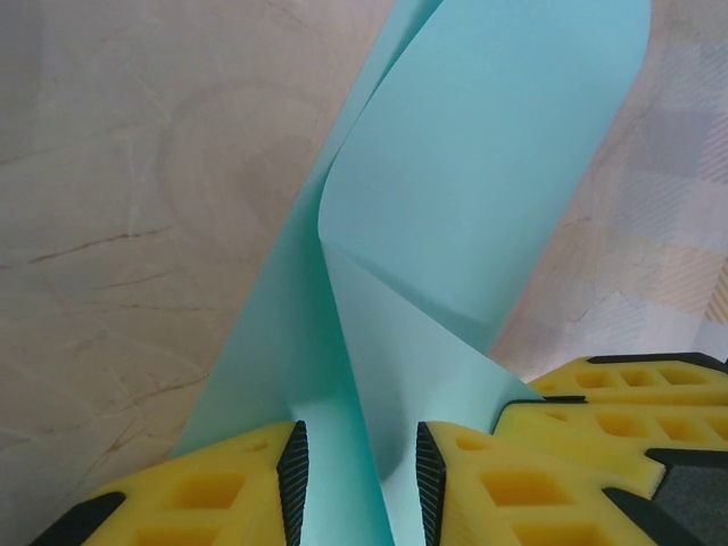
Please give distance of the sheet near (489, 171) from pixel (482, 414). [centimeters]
6.7 centimeters

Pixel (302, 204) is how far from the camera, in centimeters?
7.8 centimeters

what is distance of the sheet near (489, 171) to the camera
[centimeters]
11.6 centimeters

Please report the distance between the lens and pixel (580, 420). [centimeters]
11.4 centimeters

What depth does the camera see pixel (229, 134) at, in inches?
2.6 inches

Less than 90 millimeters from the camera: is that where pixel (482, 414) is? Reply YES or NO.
NO

